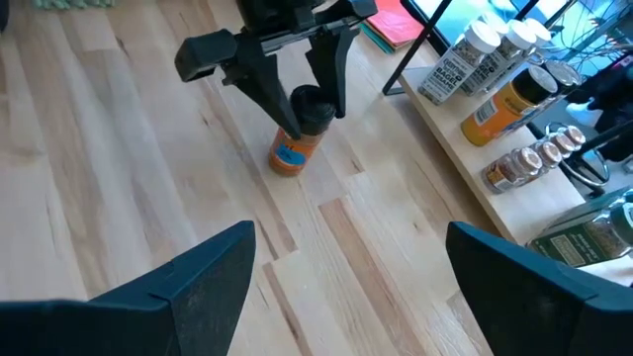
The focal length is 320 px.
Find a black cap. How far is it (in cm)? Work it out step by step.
Pixel: (535, 85)
Edges: (520, 95), (548, 74)
Span in the image = √((548 - 520)² + (95 - 74)²) = 35 px
Real span ≈ 4.3 cm
Distance from the camera = focal length · real span / span in the image = 320 · 4.3 / 35 = 39.3 cm
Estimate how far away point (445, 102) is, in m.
0.474
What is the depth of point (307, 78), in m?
0.459
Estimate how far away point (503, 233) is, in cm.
39.9
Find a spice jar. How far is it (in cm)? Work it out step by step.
Pixel: (456, 65)
Edges: (446, 52), (471, 73)
Span in the image = √((471 - 446)² + (73 - 52)²) = 33 px
Real span ≈ 4.2 cm
Distance from the camera = focal length · real span / span in the image = 320 · 4.2 / 33 = 40.7 cm
